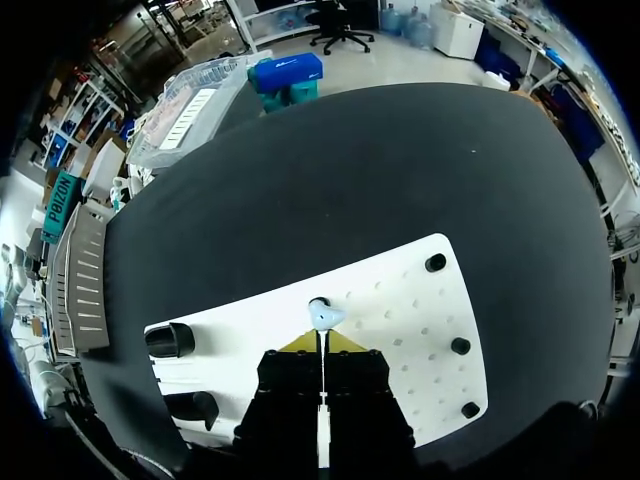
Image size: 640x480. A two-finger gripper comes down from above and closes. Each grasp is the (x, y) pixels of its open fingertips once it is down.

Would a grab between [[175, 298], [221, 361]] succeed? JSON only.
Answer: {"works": true}

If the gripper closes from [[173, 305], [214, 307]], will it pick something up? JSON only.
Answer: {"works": false, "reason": "slips"}

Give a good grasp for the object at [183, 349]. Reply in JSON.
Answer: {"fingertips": [[191, 294], [200, 378]]}

